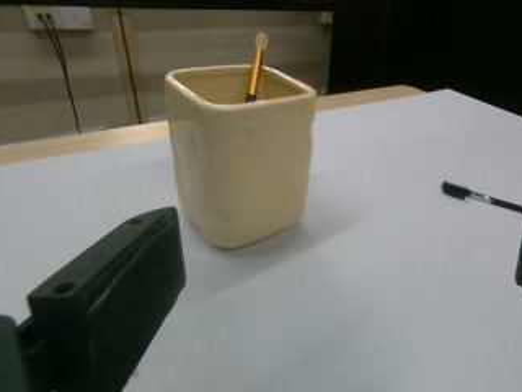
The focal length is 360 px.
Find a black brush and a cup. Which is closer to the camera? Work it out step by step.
Black brush: pixel (478, 196), depth ≈ 35.7 cm
Cup: pixel (240, 154), depth ≈ 21.2 cm
Comparison: 21.2 < 35.7
Answer: cup
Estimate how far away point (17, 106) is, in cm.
114.2
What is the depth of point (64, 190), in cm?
29.8
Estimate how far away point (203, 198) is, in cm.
23.2
